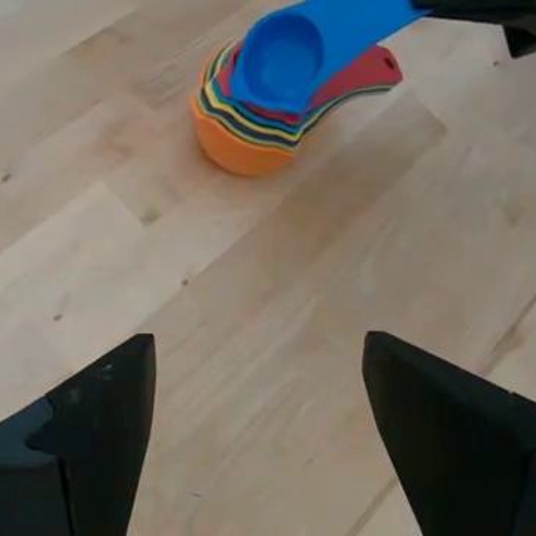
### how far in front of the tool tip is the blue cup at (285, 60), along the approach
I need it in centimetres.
20.4 cm from the fingertips.

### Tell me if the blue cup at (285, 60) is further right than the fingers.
Yes

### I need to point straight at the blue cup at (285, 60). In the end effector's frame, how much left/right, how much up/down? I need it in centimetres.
Move the gripper 3.0 cm right and 7.6 cm up.

